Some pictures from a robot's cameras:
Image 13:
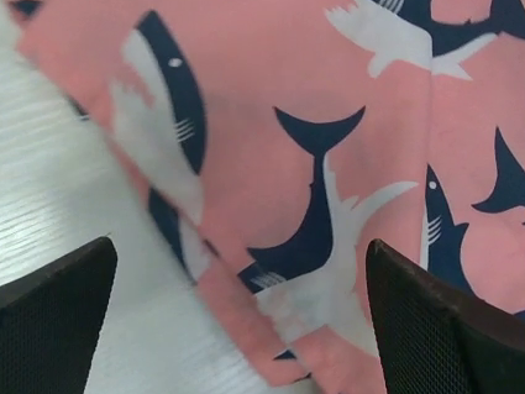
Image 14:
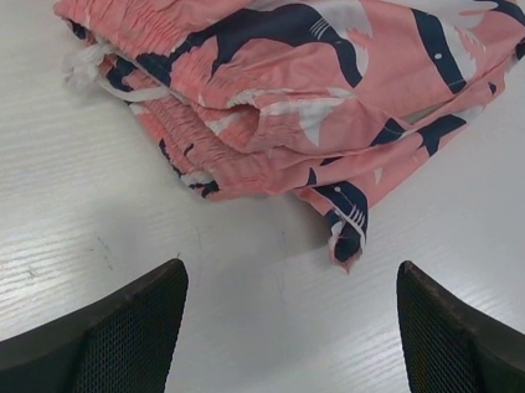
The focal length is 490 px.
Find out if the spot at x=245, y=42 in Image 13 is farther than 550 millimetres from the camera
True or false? false
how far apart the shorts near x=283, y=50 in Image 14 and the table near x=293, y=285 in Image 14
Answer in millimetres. 145 millimetres
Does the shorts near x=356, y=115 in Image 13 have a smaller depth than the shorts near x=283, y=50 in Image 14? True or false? true
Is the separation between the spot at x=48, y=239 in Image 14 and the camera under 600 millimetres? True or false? true
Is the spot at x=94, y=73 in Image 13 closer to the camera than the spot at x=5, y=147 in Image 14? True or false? true
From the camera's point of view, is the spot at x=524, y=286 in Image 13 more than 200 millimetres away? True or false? true
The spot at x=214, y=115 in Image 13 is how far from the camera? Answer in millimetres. 229 millimetres
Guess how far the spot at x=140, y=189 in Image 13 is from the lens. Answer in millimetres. 233 millimetres
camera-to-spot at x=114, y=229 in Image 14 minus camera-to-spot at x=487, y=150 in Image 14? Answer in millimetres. -79 millimetres
